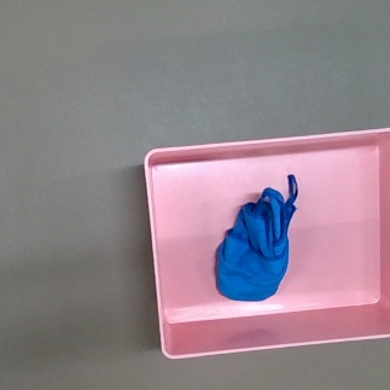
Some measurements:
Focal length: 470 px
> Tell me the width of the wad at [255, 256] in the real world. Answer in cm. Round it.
It's about 8 centimeters across.
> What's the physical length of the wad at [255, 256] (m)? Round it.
Around 0.14 meters long.
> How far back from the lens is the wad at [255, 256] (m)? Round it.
0.60 meters from the camera.
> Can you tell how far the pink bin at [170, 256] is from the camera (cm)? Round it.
63 centimeters, roughly.
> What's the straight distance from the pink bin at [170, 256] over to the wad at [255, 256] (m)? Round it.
roughly 0.11 meters
